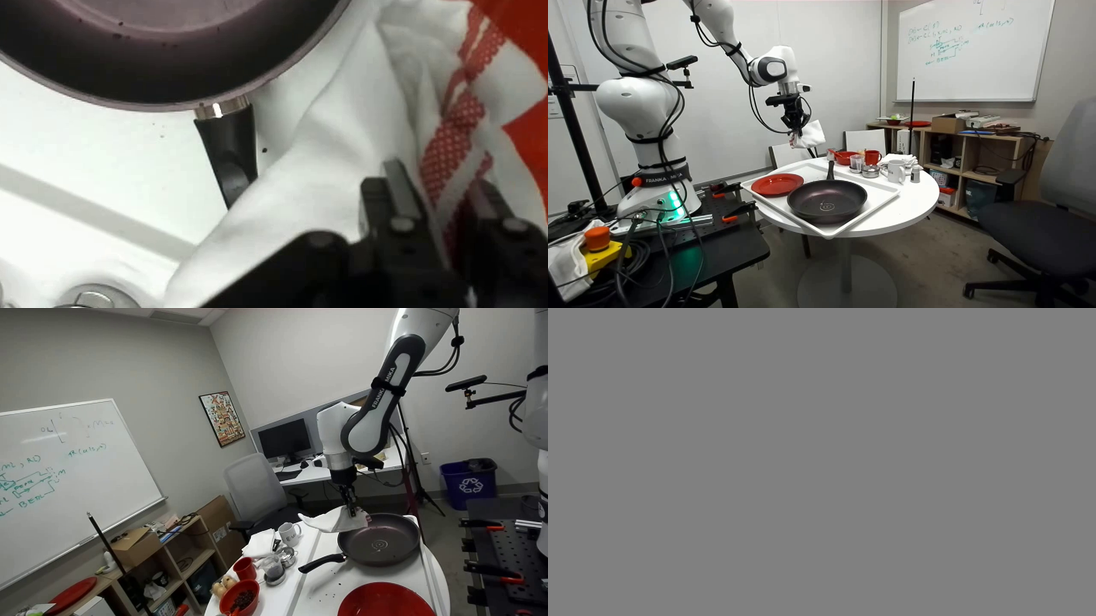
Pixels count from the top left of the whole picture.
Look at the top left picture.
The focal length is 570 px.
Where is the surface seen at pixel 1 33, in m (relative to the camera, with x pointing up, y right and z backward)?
(0.081, -0.182, -0.396)

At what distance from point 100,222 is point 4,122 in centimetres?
11.2

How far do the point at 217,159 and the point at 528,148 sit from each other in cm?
23.5

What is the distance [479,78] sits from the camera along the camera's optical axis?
0.520 feet

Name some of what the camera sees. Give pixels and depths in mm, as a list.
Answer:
- white towel (324, 156): 166 mm

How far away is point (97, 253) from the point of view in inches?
20.74

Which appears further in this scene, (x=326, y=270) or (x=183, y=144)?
(x=183, y=144)

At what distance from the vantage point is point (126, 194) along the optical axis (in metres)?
0.497

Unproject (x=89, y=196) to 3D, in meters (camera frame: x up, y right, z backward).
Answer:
(-0.036, -0.158, -0.504)

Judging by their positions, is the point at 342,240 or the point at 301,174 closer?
the point at 342,240

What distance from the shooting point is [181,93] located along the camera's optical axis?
0.395 meters

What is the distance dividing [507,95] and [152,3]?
1.034 feet

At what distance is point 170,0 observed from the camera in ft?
1.357

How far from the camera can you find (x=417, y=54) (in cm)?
16.1

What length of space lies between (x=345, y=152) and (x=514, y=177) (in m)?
0.047

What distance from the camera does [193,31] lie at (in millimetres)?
421

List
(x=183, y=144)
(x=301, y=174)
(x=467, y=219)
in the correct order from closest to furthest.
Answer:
1. (x=467, y=219)
2. (x=301, y=174)
3. (x=183, y=144)

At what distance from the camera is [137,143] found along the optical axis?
1.548 ft
